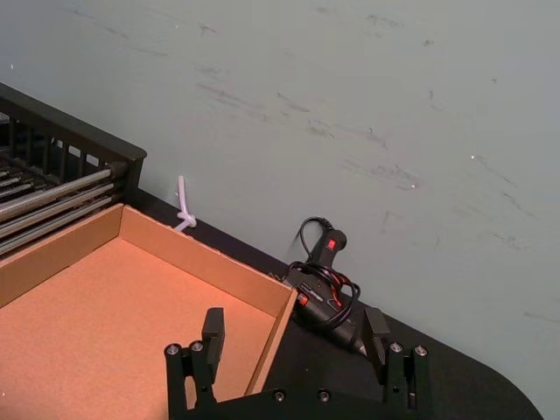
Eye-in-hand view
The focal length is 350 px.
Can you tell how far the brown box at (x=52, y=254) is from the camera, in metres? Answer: 0.279 m
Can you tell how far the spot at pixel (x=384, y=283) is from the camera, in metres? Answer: 0.411 m
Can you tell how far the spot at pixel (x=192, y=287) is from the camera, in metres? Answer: 0.339 m
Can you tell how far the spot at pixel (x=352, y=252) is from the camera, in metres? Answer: 0.409 m
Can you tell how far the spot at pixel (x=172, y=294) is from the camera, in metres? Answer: 0.321 m
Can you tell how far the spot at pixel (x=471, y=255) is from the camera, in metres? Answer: 0.371 m
